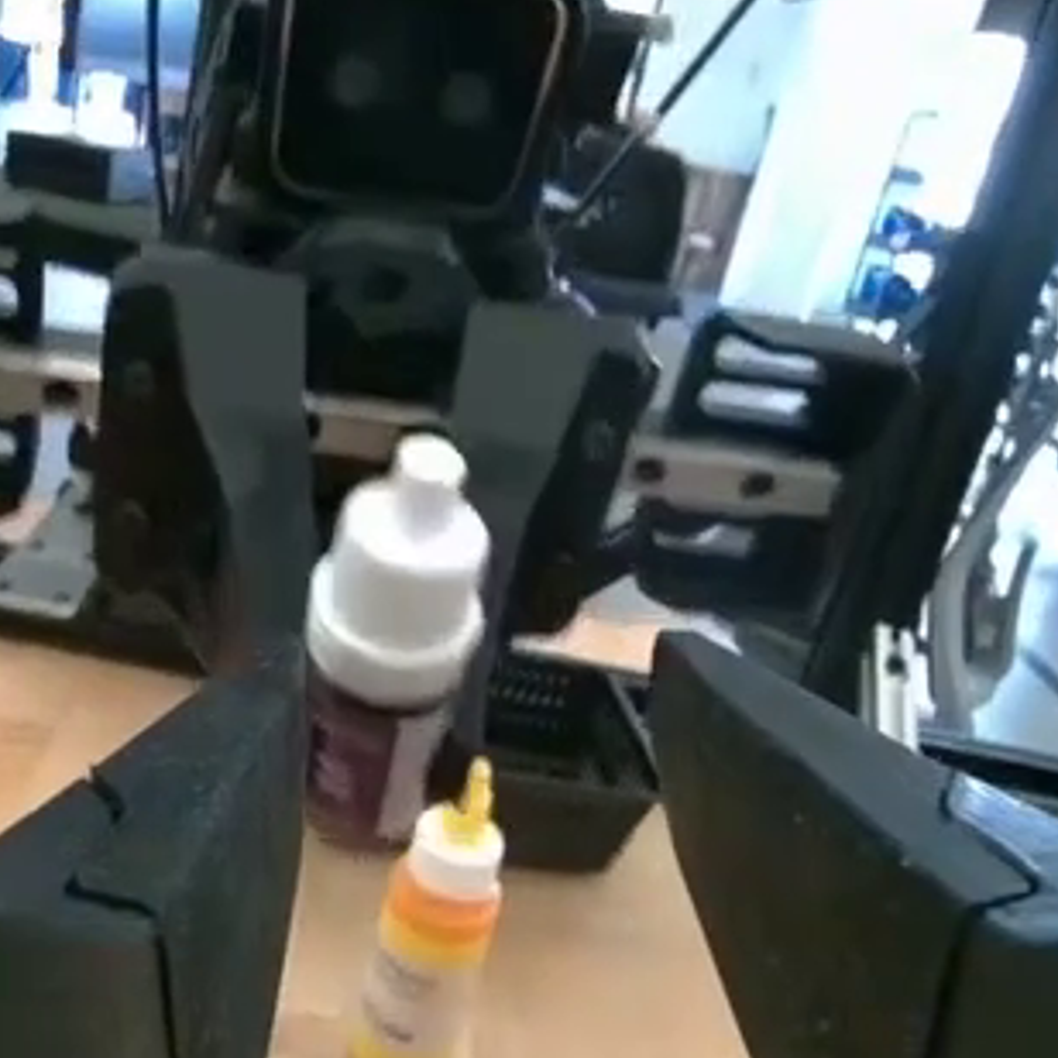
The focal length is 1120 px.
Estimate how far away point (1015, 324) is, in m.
0.501
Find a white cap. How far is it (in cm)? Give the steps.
Location: (396, 606)
Edge pixels: (388, 702), (411, 439)
Size in pixels = √((411 - 388)² + (702 - 439)²) = 264 px
True size ≈ 2.7 cm
Distance from the camera = focal length · true size / size in pixels = 1120 · 2.7 / 264 = 11.5 cm
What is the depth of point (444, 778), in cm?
12.8
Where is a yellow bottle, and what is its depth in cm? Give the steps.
Location: (434, 929)
Edge pixels: (381, 913), (489, 934)
Size in pixels = √((489 - 381)² + (934 - 913)²) = 110 px
True size ≈ 3.4 cm
Distance from the camera = focal length · true size / size in pixels = 1120 · 3.4 / 110 = 34.6 cm
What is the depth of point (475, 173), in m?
0.197
